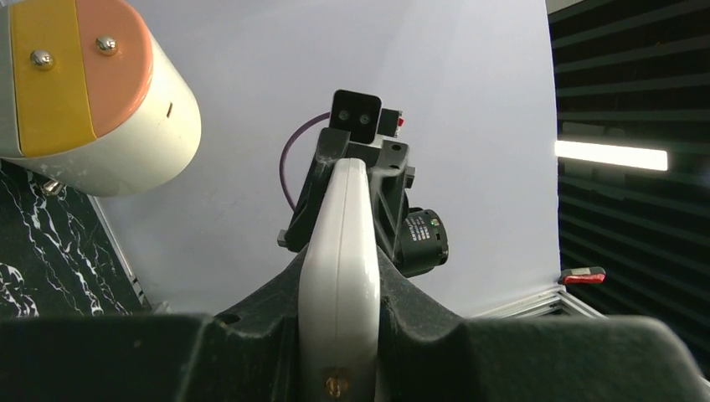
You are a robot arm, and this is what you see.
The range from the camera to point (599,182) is 233.3 centimeters.
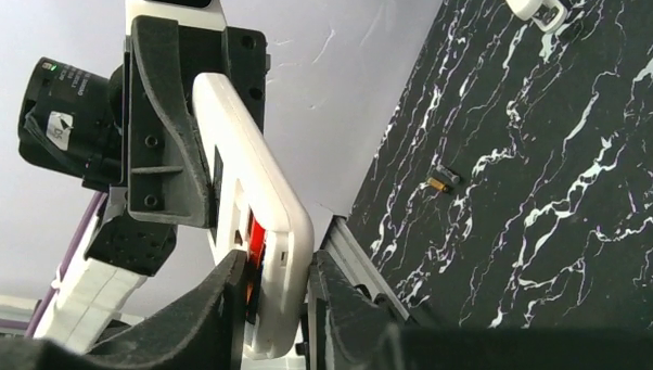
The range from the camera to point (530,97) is 52.4 centimeters.
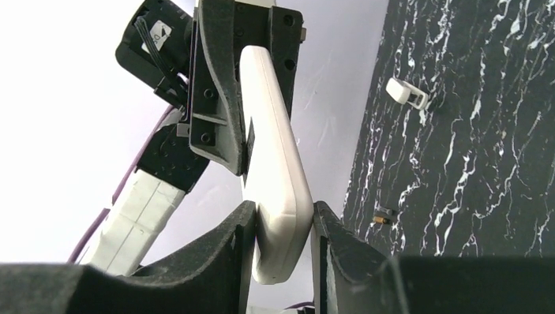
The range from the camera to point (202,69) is 22.7 centimeters.
